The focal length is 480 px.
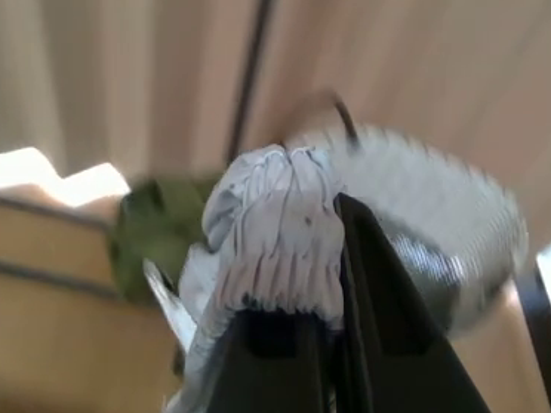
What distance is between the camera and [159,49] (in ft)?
2.909

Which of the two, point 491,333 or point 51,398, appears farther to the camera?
point 491,333

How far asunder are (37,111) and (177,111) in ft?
0.914

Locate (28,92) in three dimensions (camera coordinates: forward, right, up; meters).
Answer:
(0.947, -0.478, 0.221)

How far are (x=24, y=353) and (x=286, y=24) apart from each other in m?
0.708

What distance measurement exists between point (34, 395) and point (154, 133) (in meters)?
0.551

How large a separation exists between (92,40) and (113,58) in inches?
1.91

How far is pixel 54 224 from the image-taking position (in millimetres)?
942

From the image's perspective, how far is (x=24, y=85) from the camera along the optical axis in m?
0.935

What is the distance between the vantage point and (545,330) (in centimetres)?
105.3

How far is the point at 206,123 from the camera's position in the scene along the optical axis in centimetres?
101.6

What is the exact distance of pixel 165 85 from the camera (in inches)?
37.10

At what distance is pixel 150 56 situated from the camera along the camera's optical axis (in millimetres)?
898

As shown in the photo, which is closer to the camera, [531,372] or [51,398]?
[51,398]

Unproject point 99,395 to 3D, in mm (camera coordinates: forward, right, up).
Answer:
(773, -286, -309)

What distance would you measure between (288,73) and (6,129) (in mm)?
591

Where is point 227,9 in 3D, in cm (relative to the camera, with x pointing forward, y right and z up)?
(82.6, -8.1, 33.1)

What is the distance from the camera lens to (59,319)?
83.2 cm

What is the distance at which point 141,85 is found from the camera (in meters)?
0.943

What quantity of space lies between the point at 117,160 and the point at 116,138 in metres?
0.060
